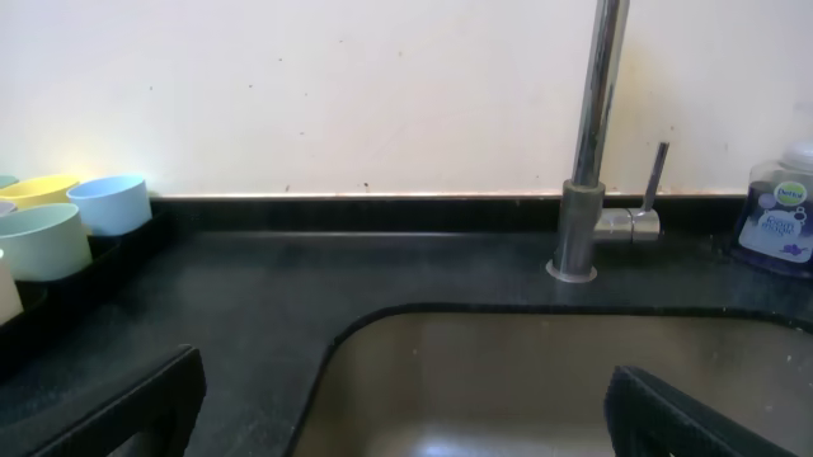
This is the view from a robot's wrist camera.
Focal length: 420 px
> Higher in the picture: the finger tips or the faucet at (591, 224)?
The faucet at (591, 224).
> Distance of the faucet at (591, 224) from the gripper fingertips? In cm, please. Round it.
34 centimetres.
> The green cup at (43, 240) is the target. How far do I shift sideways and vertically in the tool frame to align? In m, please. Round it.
Left: 0.34 metres and down: 0.11 metres.
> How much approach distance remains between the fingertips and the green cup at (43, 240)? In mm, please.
255 millimetres.
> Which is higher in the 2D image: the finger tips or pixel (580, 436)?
The finger tips.
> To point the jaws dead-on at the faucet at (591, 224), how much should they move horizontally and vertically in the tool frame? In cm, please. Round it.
Right: 17 centimetres and down: 10 centimetres.
